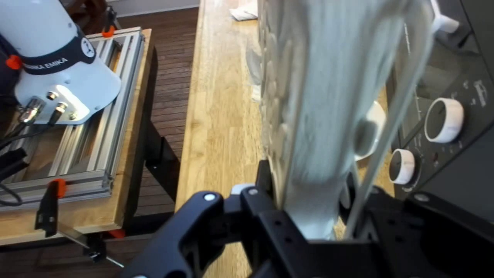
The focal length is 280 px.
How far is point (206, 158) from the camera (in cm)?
46.3
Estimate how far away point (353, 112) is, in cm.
10.1
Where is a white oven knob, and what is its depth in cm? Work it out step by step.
Position in the image: (445, 116)
Opposite edges: (441, 142), (447, 98)
Span in pixels = √((447 - 441)² + (142 - 98)²) = 44 px
Actual span ≈ 4.0 cm
Distance from the camera = focal length · actual span / span in pixels = 280 · 4.0 / 44 = 25.5 cm
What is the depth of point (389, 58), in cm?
8.9
